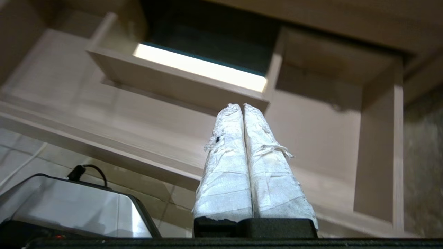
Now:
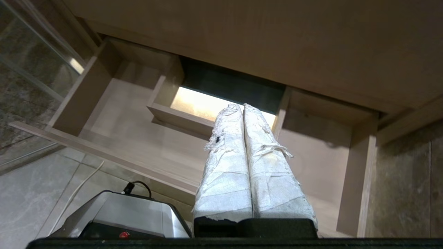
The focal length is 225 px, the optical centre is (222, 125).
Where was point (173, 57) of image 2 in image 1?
out of view
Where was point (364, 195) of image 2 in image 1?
[395, 163]
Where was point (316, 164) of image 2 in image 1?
[320, 133]
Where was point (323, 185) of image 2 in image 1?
[331, 158]
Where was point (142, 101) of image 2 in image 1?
[89, 57]
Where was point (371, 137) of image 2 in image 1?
[396, 91]
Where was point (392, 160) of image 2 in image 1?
[417, 123]
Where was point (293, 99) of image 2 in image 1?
[289, 48]
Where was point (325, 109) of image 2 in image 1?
[330, 60]
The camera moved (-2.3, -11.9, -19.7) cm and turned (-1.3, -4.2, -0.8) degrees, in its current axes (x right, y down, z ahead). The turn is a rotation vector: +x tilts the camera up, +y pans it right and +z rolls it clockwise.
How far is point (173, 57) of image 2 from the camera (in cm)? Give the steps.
Match in image 1: out of view, so can't triangulate
Depth by eye ≈ 76.0 cm
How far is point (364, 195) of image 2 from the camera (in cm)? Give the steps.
Match in image 1: (395, 163)
Lens distortion: small
With the camera's turn undone = (395, 163) rotated by (1.3, 4.2, 0.8) degrees = (422, 163)
Shift in x = 422 - 364 = 58 px
Pixels from centre = 422 - 222 = 200 px
Depth = (focal length * move right - pixels from centre * move ahead) / shift = (225 * (-2.3) - 200 * (-19.7)) / 58 = (-517.5 - (-3940)) / 58 = 3422.5 / 58 = 59.0 cm
